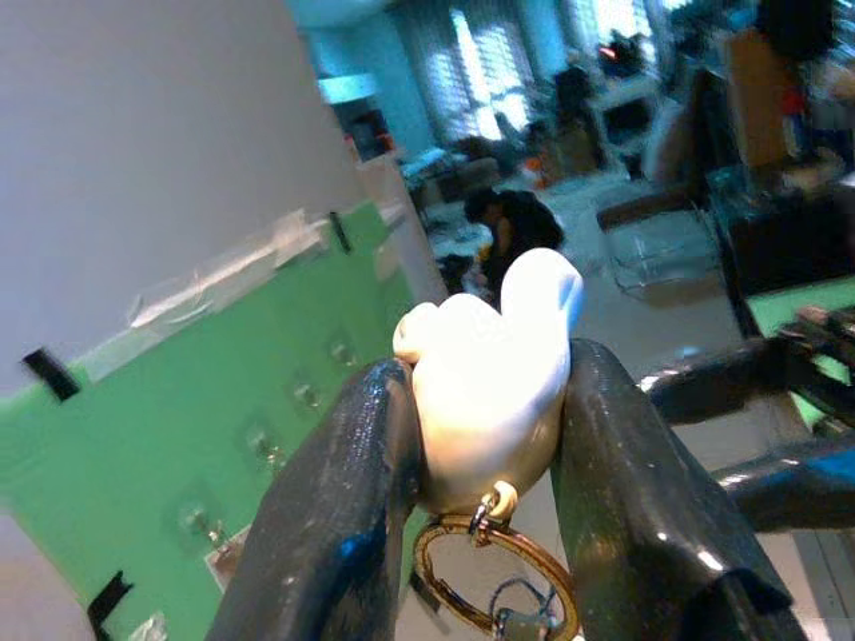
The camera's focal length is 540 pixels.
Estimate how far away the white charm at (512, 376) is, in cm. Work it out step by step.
Physical size ≈ 2.4 cm
Endpoints: (414, 398), (571, 364)
Size in the image = √((571 - 414)² + (398 - 364)²) = 161 px
Distance = focal length · physical size / size in the image = 540 · 2.4 / 161 = 8.0 cm
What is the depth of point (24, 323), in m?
0.374
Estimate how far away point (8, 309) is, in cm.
36.8
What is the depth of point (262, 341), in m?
0.571
